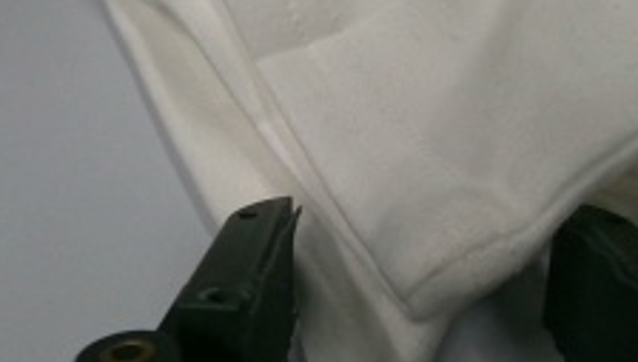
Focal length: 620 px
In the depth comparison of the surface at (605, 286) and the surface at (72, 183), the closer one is the surface at (605, 286).
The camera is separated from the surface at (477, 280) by 7.6 cm.
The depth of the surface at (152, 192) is 12.8 cm.
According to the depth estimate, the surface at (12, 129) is 13.9 cm from the camera.
